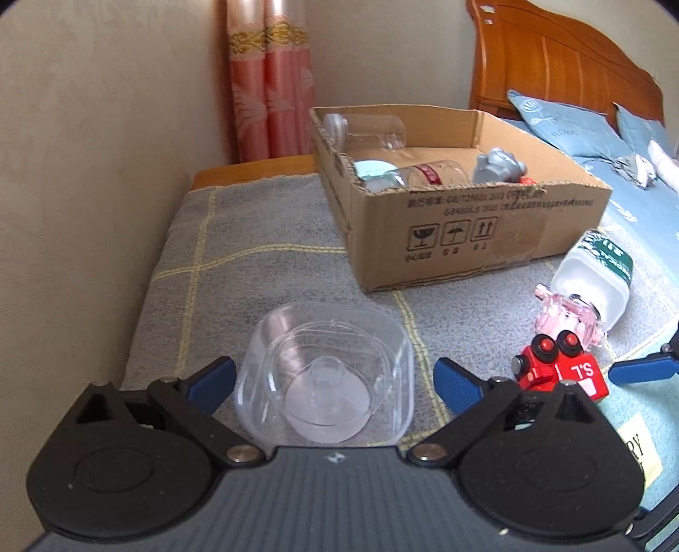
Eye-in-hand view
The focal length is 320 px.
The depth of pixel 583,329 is 6.1 inches.
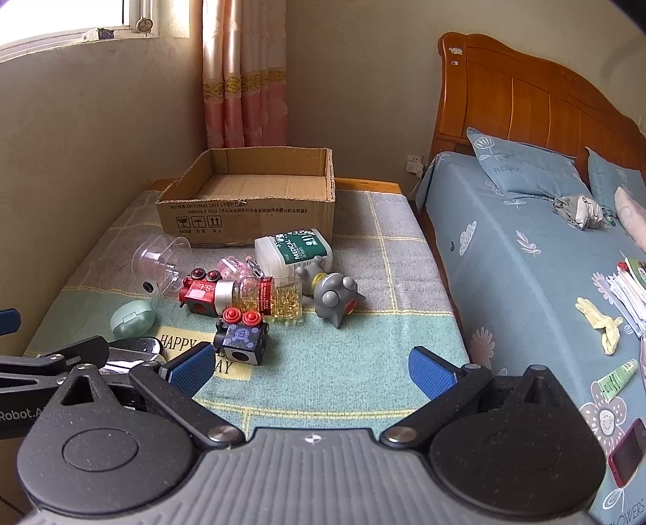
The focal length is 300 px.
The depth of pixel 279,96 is 40.7 inches.
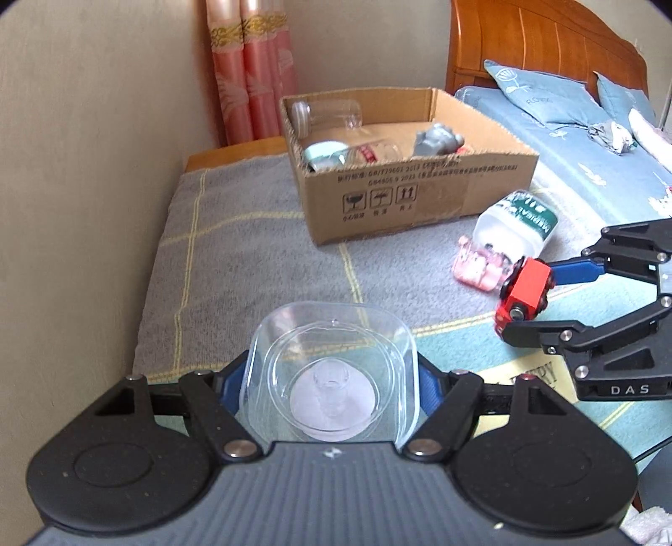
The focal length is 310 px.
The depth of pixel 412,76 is 46.6 inches.
